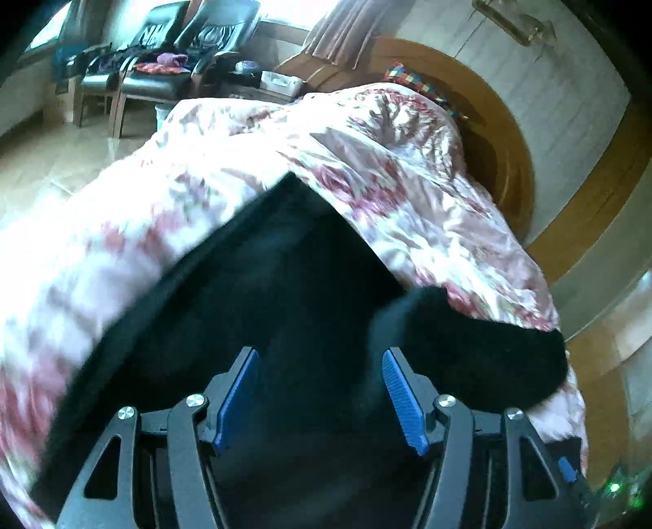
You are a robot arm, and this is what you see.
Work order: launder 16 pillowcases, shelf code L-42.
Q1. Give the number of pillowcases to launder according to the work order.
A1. The work order says to launder 16 pillowcases.

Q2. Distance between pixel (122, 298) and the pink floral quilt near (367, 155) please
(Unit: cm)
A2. 49.3 centimetres.

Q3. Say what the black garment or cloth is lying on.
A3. The black cloth is lying on the floral bedding on the bed.

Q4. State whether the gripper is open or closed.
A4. The gripper is open.

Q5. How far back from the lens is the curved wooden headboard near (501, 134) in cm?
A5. 112.7 centimetres.

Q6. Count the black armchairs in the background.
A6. Two

